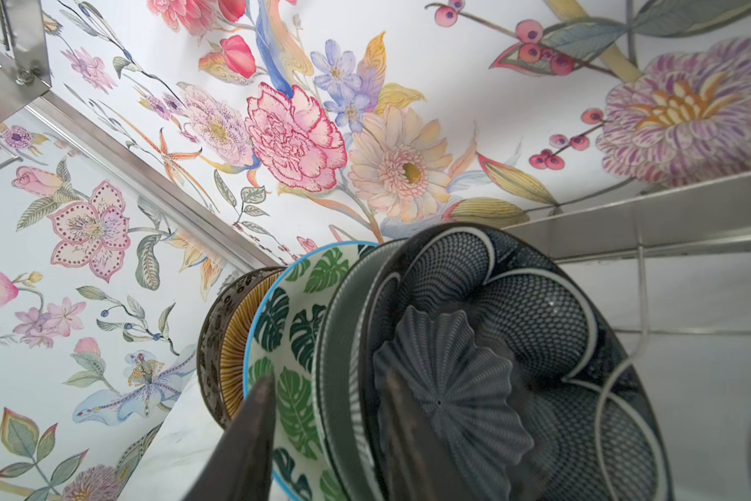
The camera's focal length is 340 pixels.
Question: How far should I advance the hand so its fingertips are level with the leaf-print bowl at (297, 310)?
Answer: about 7.3cm

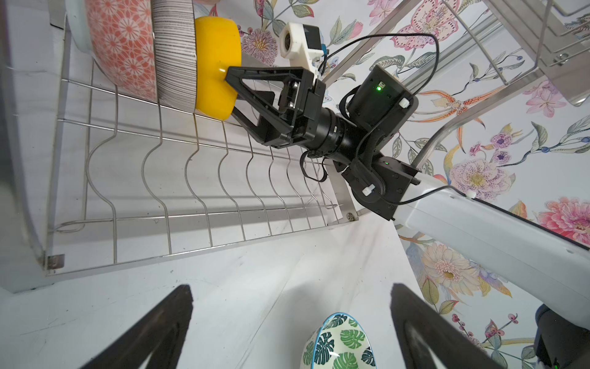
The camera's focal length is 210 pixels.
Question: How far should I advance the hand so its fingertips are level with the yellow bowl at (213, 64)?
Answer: about 17.6cm

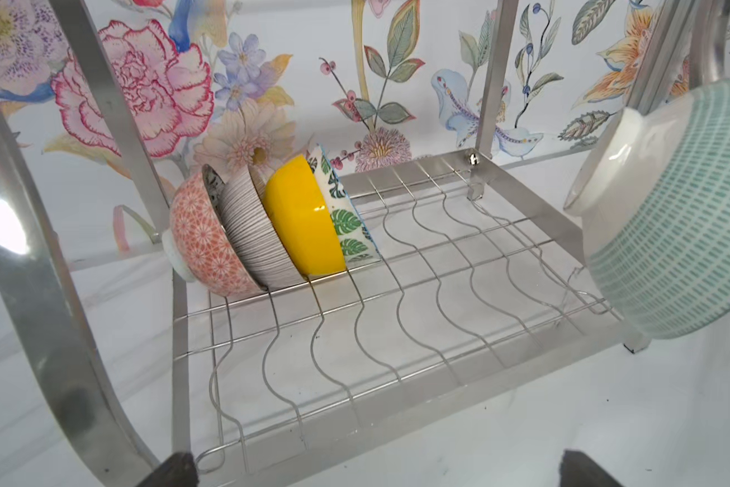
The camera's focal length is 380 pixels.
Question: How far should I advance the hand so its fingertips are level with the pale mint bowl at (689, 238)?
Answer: about 5.8cm

